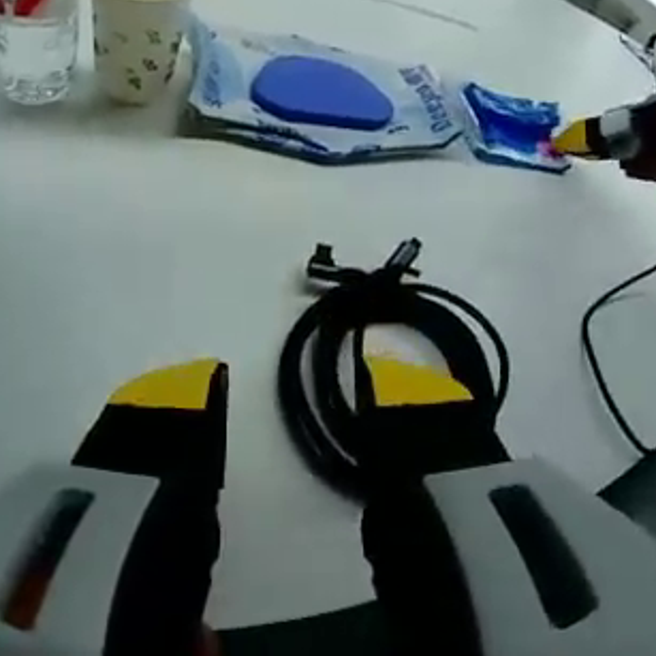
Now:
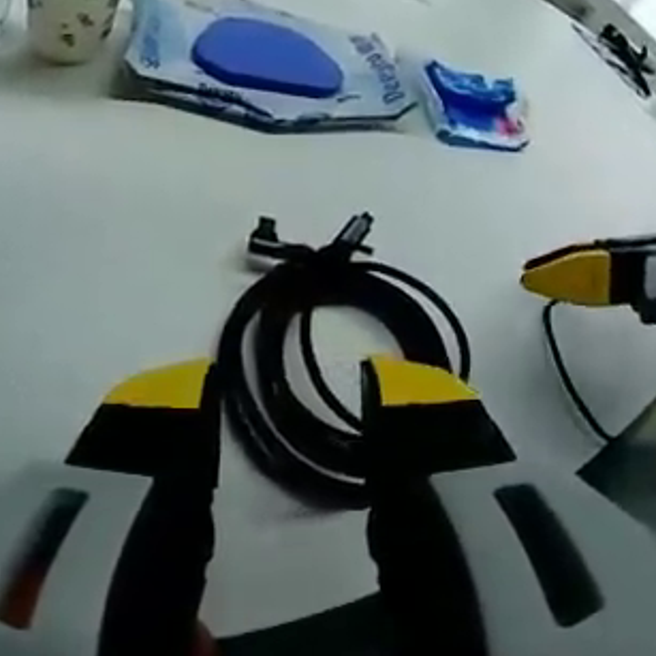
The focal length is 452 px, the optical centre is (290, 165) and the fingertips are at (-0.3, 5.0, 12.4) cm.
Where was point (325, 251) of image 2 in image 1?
[377, 274]
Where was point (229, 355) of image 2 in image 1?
[289, 372]
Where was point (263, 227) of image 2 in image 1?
[320, 253]
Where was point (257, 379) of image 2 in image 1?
[315, 393]
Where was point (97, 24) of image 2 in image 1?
[160, 68]
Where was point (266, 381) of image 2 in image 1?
[322, 395]
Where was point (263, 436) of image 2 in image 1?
[324, 449]
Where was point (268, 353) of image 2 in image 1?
[324, 369]
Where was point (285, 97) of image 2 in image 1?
[339, 130]
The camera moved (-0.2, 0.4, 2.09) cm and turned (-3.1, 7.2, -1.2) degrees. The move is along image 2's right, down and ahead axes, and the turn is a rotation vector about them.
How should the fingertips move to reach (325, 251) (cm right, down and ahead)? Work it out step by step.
Match in image 1: (377, 274)
Lens distortion: small
Without the rotation = (377, 274) rotated by (3.1, -7.2, 1.2) degrees = (317, 248)
Disparity in x = 317 − 325 = -8 px, too small to triangulate
Estimated depth ≈ 20.1 cm
Right of the camera = (x − centre x) × depth / focal length = (325 − 290) × 20.1 / 452 = 1.6 cm
Down from the camera = (y − centre y) × depth / focal length = (251 − 165) × 20.1 / 452 = 3.8 cm
Offset = (right, down, depth) − fingertips = (1.6, 3.8, 20.1) − (-0.3, 5.0, 12.4) = (1.9, -1.2, 7.7) cm
Between the fingers? no
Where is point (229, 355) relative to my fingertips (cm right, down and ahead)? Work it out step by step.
Match in image 1: (289, 372)
Lens distortion: too large to triangulate
Estimated depth ≈ 16.2 cm
Right of the camera ≈ -2.4 cm
Down from the camera ≈ 7.3 cm
Offset = (right, down, depth) − fingertips = (-2.4, 7.3, 16.2) − (-0.3, 5.0, 12.4) = (-2.1, 2.3, 3.8) cm
Between the fingers? no
